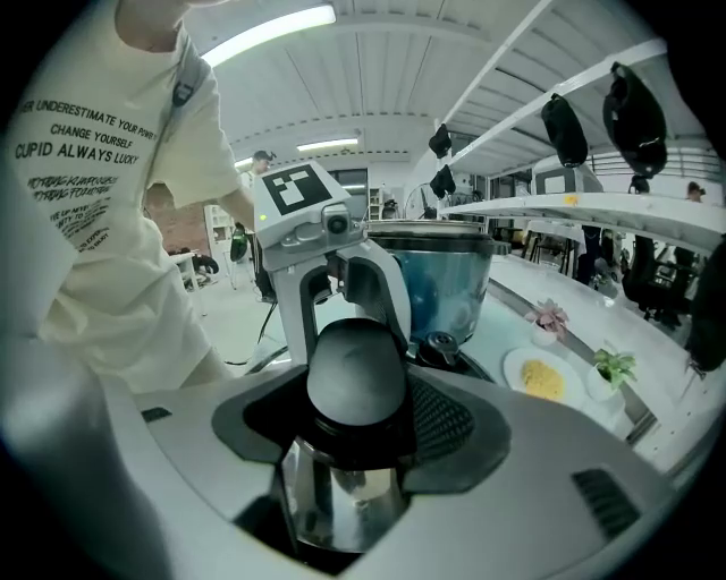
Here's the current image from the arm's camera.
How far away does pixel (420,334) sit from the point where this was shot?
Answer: Pixel (420,334) lies at roughly 247 millimeters from the camera.
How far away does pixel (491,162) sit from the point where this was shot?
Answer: Pixel (491,162) lies at roughly 1018 millimeters from the camera.
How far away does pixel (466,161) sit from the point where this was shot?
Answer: Pixel (466,161) lies at roughly 1085 millimeters from the camera.
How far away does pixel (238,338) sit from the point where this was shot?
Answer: Pixel (238,338) lies at roughly 1415 millimeters from the camera.
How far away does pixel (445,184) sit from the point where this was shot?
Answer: Pixel (445,184) lies at roughly 1303 millimeters from the camera.
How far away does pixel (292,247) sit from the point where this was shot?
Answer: Pixel (292,247) lies at roughly 146 millimeters from the camera.
